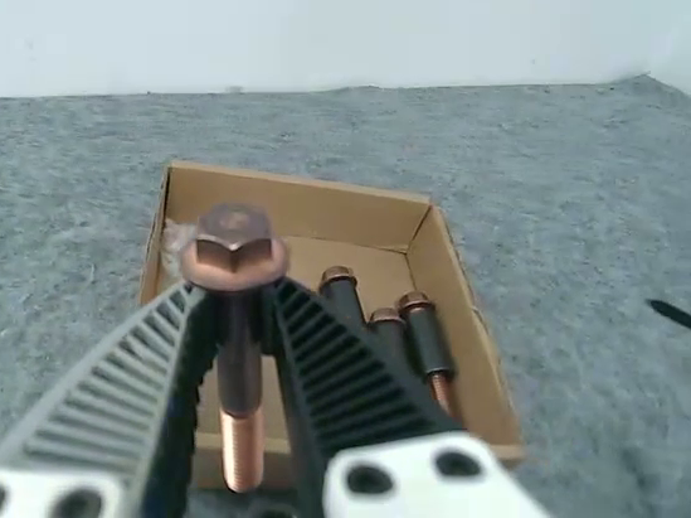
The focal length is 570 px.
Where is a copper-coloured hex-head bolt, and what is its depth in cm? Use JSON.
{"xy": [235, 253], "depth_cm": 10.2}
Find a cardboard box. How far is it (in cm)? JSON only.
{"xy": [390, 235], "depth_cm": 34.0}
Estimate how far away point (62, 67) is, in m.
0.41
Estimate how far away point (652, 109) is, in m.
0.60
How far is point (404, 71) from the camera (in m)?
0.52
